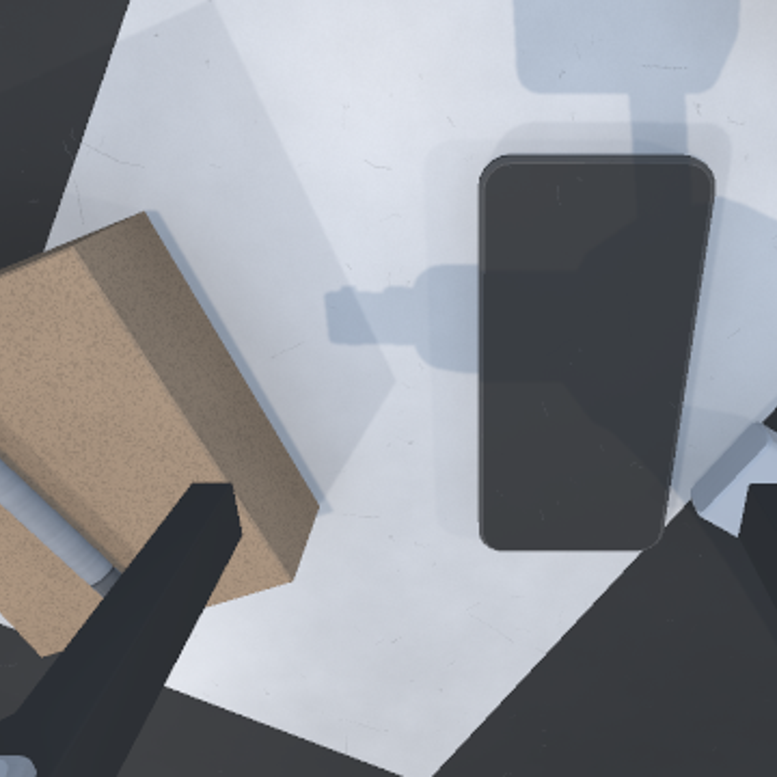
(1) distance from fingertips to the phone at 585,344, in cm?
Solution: 11.5
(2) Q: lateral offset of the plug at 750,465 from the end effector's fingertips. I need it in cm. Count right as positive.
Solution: 9.5
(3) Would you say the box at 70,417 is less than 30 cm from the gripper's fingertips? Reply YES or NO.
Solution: YES
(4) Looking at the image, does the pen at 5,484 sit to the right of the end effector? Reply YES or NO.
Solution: NO
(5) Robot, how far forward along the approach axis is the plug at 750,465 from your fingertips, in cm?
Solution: 10.2
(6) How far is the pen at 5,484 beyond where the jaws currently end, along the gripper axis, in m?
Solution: 0.064
